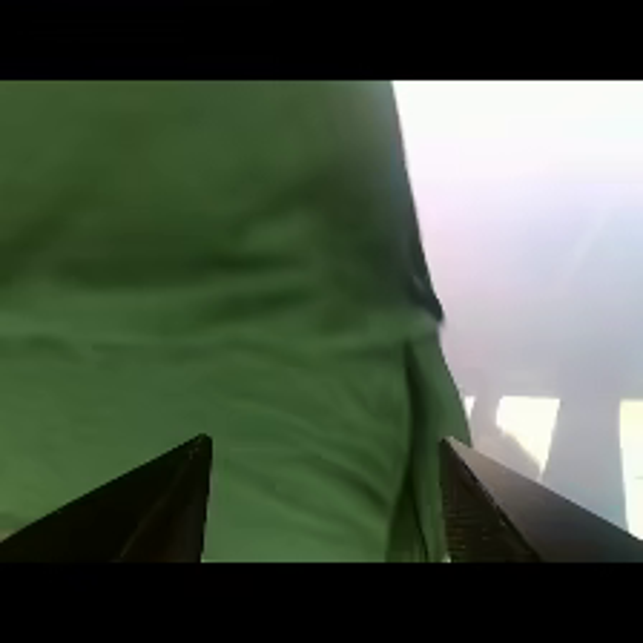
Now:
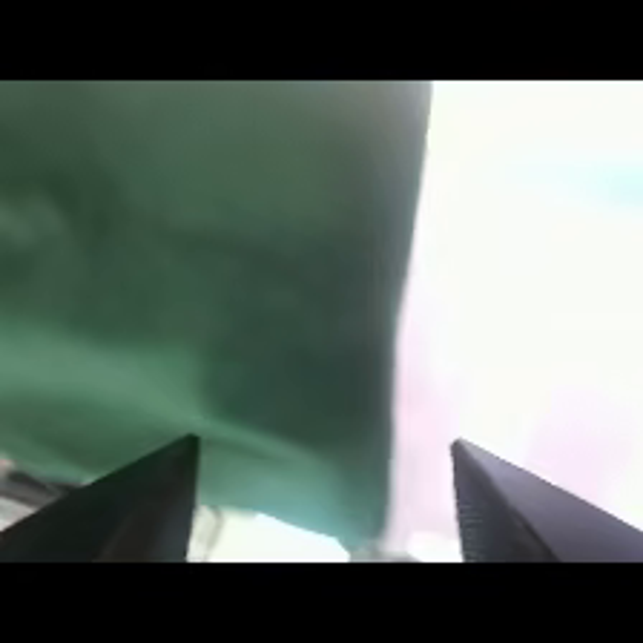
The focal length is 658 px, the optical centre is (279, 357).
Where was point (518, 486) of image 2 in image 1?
on the gripper
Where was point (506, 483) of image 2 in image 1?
on the gripper
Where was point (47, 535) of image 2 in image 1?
on the gripper
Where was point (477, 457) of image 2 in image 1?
on the gripper
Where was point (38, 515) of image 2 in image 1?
on the gripper
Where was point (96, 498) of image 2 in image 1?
on the gripper
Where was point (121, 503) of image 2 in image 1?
on the gripper
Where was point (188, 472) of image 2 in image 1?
on the gripper
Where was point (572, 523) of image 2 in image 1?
on the gripper
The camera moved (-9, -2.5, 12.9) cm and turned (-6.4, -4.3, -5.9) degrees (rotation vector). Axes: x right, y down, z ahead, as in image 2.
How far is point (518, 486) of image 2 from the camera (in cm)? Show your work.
Match in image 1: it moves with the camera, so can't triangulate
Depth by eye ≈ 13.4 cm
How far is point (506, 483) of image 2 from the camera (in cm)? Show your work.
Match in image 1: it moves with the camera, so can't triangulate
Depth by eye ≈ 13.8 cm
